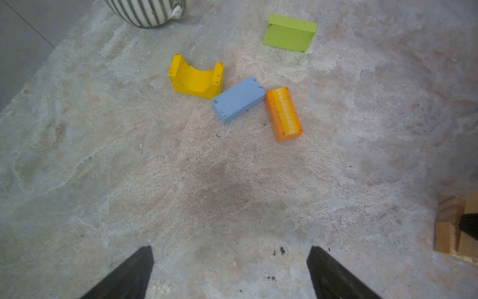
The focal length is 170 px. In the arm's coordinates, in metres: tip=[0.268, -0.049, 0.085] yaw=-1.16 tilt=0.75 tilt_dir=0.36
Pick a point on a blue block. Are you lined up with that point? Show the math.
Blue block: pixel (236, 100)
Where the gripper would land if lowered vertically: (225, 235)
Error right in the picture ≈ 0.012 m
Error up in the picture ≈ 0.140 m
Picture right, in the arm's axes = (cos(yaw), sin(yaw)) = (cos(-1.16), sin(-1.16)) = (0.399, -0.917)
Picture up, in the arm's axes = (-sin(yaw), cos(yaw)) = (0.917, 0.399)
Move = error right * picture right + error up * picture up = 0.012 * (0.399, -0.917) + 0.140 * (0.917, 0.399) = (0.133, 0.045) m
New position = tip + move = (0.268, -0.049) + (0.133, 0.045) = (0.401, -0.004) m
Length of the move = sqrt(0.133^2 + 0.045^2) = 0.140 m
Lined up (within 0.02 m)? 0.140 >= 0.02, so no
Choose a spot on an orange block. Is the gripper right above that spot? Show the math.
Orange block: pixel (279, 104)
Where the gripper would land if lowered vertically: (225, 235)
Error right in the picture ≈ 0.064 m
Error up in the picture ≈ 0.136 m
Picture right, in the arm's axes = (cos(yaw), sin(yaw)) = (cos(-1.16), sin(-1.16)) = (0.399, -0.917)
Picture up, in the arm's axes = (-sin(yaw), cos(yaw)) = (0.917, 0.399)
Move = error right * picture right + error up * picture up = 0.064 * (0.399, -0.917) + 0.136 * (0.917, 0.399) = (0.150, -0.004) m
New position = tip + move = (0.268, -0.049) + (0.150, -0.004) = (0.418, -0.053) m
Length of the move = sqrt(0.150^2 + (-0.004)^2) = 0.150 m
Lined up (within 0.02 m)? 0.150 >= 0.02, so no
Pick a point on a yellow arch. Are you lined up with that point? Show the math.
Yellow arch: pixel (201, 83)
Where the gripper would land if lowered vertically: (225, 235)
Error right in the picture ≈ -0.030 m
Error up in the picture ≈ 0.162 m
Picture right, in the arm's axes = (cos(yaw), sin(yaw)) = (cos(-1.16), sin(-1.16)) = (0.399, -0.917)
Picture up, in the arm's axes = (-sin(yaw), cos(yaw)) = (0.917, 0.399)
Move = error right * picture right + error up * picture up = -0.030 * (0.399, -0.917) + 0.162 * (0.917, 0.399) = (0.137, 0.092) m
New position = tip + move = (0.268, -0.049) + (0.137, 0.092) = (0.405, 0.043) m
Length of the move = sqrt(0.137^2 + 0.092^2) = 0.165 m
Lined up (within 0.02 m)? 0.165 >= 0.02, so no
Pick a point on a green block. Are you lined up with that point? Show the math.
Green block: pixel (289, 32)
Where the gripper would land if lowered vertically: (225, 235)
Error right in the picture ≈ 0.080 m
Error up in the picture ≈ 0.227 m
Picture right, in the arm's axes = (cos(yaw), sin(yaw)) = (cos(-1.16), sin(-1.16)) = (0.399, -0.917)
Picture up, in the arm's axes = (-sin(yaw), cos(yaw)) = (0.917, 0.399)
Move = error right * picture right + error up * picture up = 0.080 * (0.399, -0.917) + 0.227 * (0.917, 0.399) = (0.240, 0.017) m
New position = tip + move = (0.268, -0.049) + (0.240, 0.017) = (0.508, -0.032) m
Length of the move = sqrt(0.240^2 + 0.017^2) = 0.241 m
Lined up (within 0.02 m)? 0.241 >= 0.02, so no
